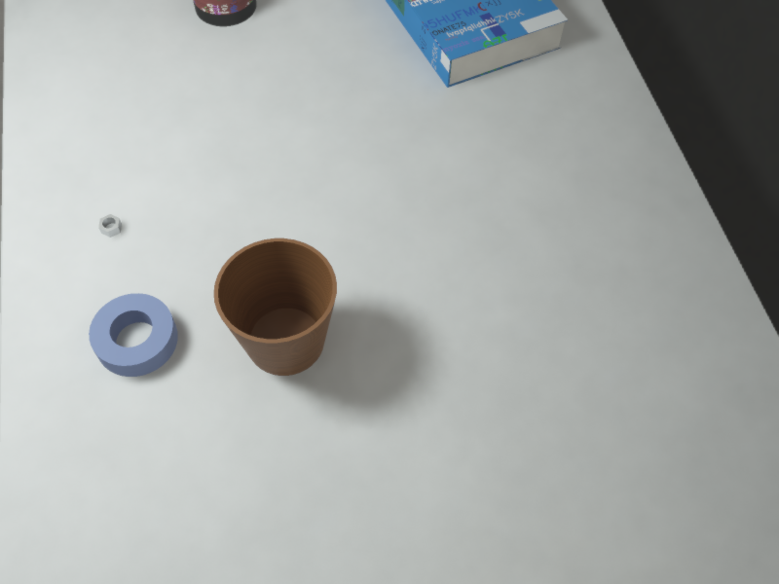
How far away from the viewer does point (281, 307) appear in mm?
664

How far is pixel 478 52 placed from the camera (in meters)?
0.780

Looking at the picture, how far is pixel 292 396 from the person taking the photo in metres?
0.631

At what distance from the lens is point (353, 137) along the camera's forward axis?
0.764 m

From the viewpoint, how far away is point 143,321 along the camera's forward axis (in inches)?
25.99

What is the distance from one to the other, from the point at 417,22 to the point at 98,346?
1.395 feet

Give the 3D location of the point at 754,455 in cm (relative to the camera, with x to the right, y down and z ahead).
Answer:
(26.6, 11.9, 61.2)

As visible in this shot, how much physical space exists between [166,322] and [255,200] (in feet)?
0.471

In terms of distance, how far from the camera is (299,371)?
0.637 metres

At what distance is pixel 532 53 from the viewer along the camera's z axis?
817mm

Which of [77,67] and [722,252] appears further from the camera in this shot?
[77,67]

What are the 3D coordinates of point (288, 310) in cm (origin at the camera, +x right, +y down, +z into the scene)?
(-8.0, 1.4, 66.5)

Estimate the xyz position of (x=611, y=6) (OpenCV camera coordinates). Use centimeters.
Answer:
(29.7, -38.4, 112.7)

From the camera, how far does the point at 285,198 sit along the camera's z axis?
0.727m

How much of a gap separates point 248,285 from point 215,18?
339mm

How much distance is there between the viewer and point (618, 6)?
110.5 centimetres

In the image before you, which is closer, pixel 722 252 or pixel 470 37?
pixel 722 252

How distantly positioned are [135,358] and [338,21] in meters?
0.412

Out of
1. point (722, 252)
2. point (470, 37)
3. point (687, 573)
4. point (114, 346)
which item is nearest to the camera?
point (687, 573)

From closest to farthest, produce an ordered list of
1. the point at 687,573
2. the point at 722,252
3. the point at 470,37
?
the point at 687,573, the point at 722,252, the point at 470,37

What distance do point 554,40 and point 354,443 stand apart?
45.0 centimetres

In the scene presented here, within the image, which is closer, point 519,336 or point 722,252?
point 519,336

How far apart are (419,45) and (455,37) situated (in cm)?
5.1
